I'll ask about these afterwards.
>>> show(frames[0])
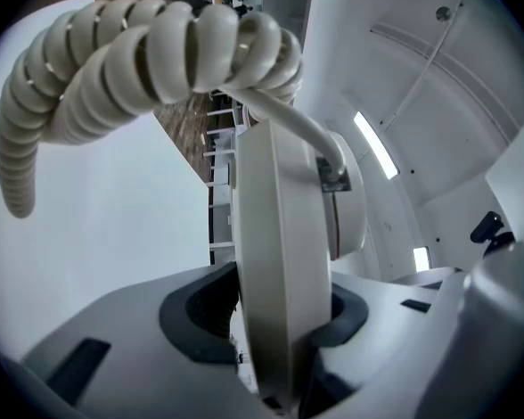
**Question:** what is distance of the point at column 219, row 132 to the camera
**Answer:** ~2.82 m

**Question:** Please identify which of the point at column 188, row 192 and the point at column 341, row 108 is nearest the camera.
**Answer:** the point at column 188, row 192

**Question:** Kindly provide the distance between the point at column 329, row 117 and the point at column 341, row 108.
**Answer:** ~0.48 m

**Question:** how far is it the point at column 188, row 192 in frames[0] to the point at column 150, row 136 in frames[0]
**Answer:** ~0.28 m

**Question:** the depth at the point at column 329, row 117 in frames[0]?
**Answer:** ~2.80 m

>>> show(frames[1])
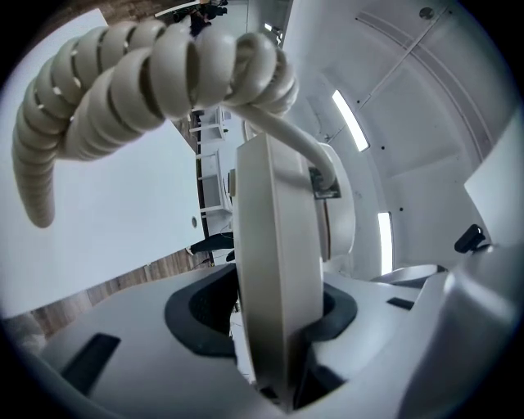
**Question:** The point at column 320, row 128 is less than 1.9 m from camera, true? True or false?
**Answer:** false

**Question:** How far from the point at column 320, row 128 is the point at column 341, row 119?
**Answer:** ~0.60 m

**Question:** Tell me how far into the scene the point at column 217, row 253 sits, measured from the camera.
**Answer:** ~2.45 m

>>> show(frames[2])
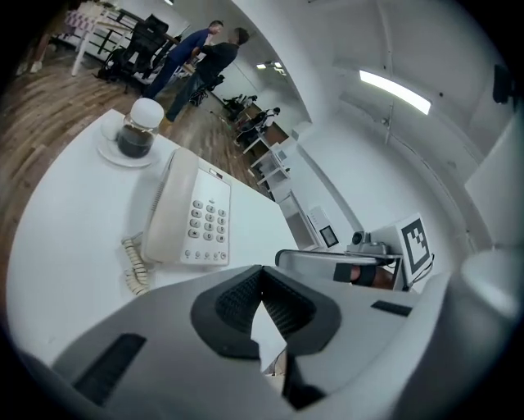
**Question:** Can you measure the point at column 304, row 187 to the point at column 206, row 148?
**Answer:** ~2.23 m

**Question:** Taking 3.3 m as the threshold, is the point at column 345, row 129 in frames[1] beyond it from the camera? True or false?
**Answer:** false

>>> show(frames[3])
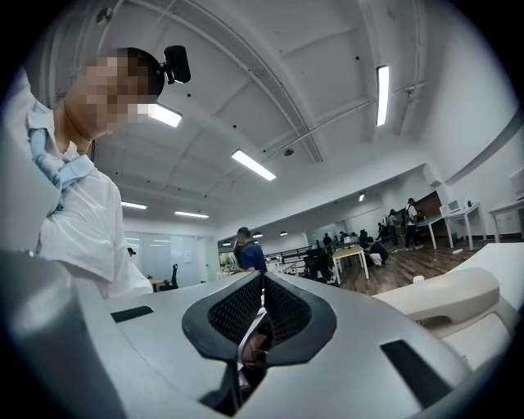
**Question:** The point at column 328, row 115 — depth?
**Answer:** ~2.00 m

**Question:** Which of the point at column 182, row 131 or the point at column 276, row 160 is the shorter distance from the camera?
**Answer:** the point at column 182, row 131

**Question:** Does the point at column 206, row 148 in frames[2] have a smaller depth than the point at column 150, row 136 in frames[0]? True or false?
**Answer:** false

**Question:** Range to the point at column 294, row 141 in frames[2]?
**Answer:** ~3.22 m

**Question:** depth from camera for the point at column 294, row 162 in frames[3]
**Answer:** ~3.45 m

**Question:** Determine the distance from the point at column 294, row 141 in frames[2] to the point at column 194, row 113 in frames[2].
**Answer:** ~2.68 m

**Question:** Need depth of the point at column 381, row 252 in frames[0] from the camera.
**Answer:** ~1.99 m

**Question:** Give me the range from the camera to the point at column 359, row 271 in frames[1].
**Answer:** ~2.25 m

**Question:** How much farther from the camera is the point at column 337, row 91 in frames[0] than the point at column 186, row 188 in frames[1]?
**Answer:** 1.49 m

